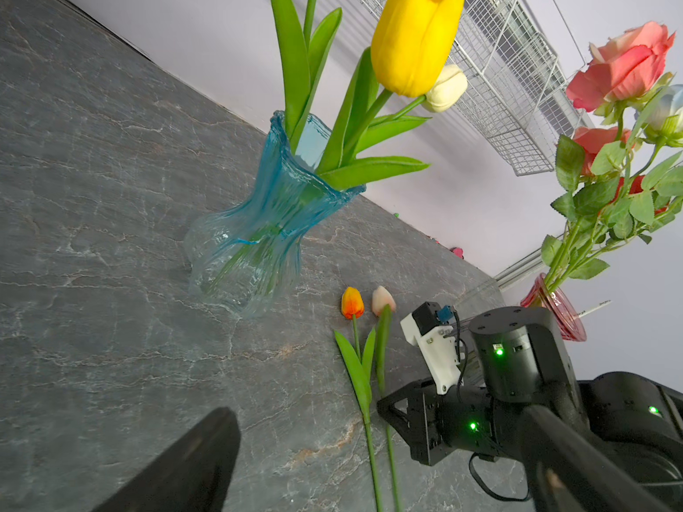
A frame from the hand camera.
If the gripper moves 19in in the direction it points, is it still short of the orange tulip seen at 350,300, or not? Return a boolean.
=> False
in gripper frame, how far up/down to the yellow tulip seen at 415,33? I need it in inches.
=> The up/down offset of the yellow tulip seen at 415,33 from the tool axis, in the gripper's own frame, is 4.3in up.
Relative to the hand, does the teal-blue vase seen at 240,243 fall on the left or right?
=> With respect to the fingers, the teal-blue vase seen at 240,243 is located on the left.
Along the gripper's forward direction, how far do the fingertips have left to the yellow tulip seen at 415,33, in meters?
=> In the pointing direction, the distance still to close between the jaws and the yellow tulip seen at 415,33 is 0.085m.
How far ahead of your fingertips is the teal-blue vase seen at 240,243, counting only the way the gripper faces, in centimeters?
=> Along the gripper's pointing direction, the teal-blue vase seen at 240,243 lies ahead of the fingertips by 17.8cm.
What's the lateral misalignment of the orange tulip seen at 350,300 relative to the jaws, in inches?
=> The lateral move that lines the hand up with the orange tulip seen at 350,300 is 1.3in to the left.
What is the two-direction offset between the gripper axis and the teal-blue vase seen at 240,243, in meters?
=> Aligning the claw with the teal-blue vase seen at 240,243 in the end effector's frame takes 0.119m to the left and 0.022m down.
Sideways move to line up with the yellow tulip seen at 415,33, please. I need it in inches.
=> Compared with the fingertips, the yellow tulip seen at 415,33 sits off to the side by 0.7in to the right.
